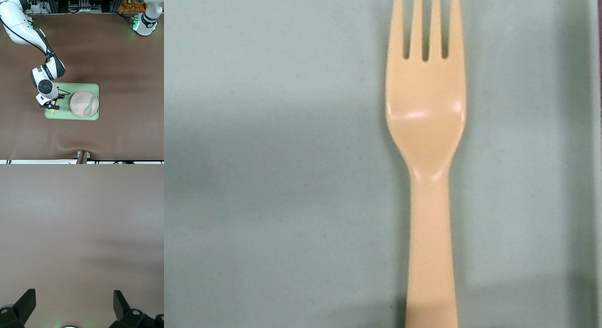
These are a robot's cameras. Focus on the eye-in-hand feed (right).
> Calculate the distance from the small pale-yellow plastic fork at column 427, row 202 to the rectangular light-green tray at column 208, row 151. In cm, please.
They're about 7.2 centimetres apart.
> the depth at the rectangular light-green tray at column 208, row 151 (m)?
Depth: 0.165 metres.
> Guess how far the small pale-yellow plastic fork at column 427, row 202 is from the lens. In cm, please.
It's roughly 15.7 centimetres from the lens.
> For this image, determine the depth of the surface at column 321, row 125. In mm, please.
Roughly 163 millimetres.
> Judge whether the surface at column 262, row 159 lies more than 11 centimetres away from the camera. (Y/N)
Y
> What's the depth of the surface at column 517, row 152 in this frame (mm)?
It's about 163 millimetres away.
